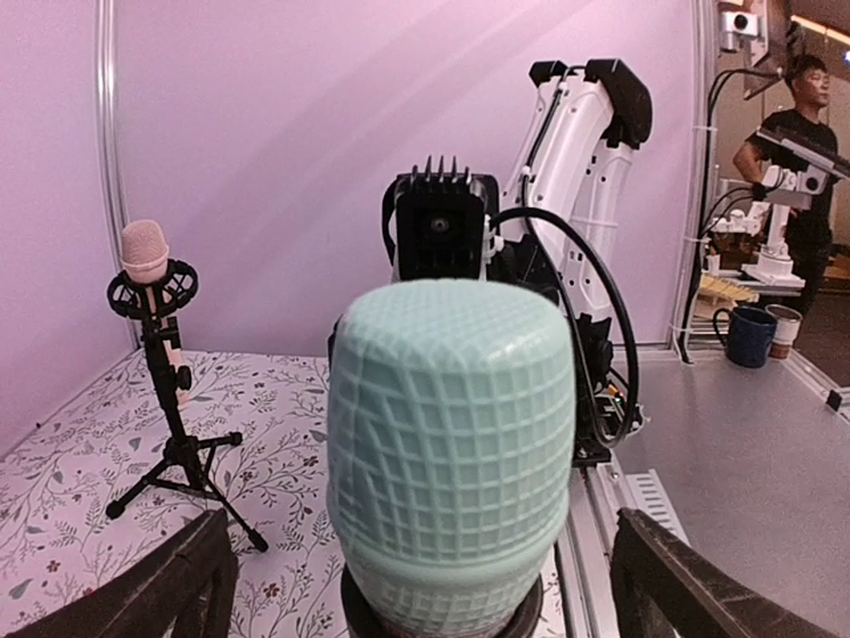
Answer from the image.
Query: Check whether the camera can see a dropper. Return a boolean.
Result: false
Query: At which pixel can you see a small black tripod, and how far away, in centimetres? (Use 'n/a' if it's out of view.)
Result: (181, 452), 38.3 cm
